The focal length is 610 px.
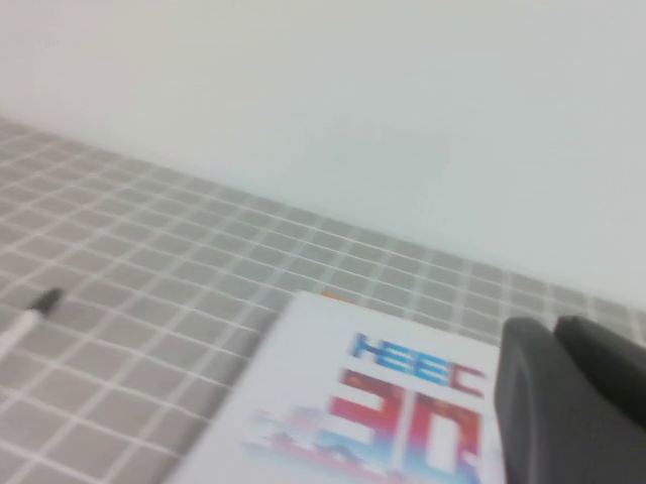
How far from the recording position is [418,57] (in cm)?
61.9

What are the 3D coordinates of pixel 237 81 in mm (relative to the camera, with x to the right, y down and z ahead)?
(-88, -192, 699)

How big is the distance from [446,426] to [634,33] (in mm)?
392

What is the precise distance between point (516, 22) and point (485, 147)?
0.124 meters

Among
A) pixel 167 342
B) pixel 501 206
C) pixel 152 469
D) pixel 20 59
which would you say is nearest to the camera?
pixel 152 469

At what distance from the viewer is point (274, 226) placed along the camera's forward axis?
70.4cm

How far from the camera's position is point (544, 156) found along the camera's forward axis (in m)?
0.617

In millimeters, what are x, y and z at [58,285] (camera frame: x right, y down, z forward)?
(-219, 32, 524)

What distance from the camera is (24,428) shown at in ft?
1.262

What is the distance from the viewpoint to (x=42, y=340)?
1.505ft

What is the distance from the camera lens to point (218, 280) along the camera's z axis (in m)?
0.580

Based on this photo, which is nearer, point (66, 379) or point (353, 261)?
point (66, 379)

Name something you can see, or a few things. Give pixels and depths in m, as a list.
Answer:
- white wall [352, 101]: 0.661 m
- top booklet [373, 414]: 0.370 m

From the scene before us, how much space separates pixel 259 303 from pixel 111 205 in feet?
0.766

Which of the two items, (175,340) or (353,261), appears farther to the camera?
(353,261)

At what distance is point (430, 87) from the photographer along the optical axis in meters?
0.626

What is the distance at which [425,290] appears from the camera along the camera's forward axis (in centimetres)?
62.5

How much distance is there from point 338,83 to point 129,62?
0.866 ft
